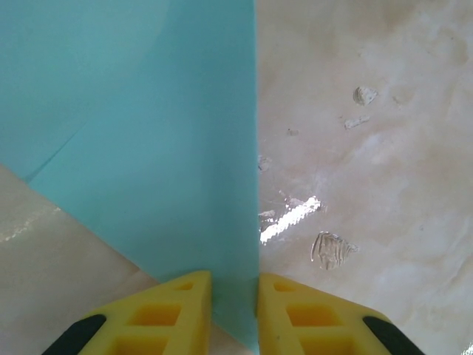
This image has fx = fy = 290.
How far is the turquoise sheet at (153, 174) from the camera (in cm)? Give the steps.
Actual span ≈ 6.9 cm
Edge pixels: (18, 174), (256, 174)
Span in the image = 256 − 18 = 238 px
Depth = focal length × actual span ÷ span in the image = 290 × 6.9 ÷ 238 = 8.4 cm
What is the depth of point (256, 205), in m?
0.10
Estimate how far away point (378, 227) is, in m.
0.11
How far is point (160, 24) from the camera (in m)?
0.08
